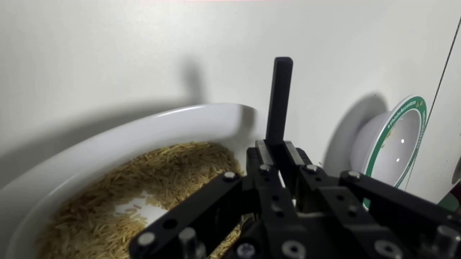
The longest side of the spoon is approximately 5 centimetres.
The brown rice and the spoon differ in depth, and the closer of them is the spoon.
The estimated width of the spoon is 1 centimetre.
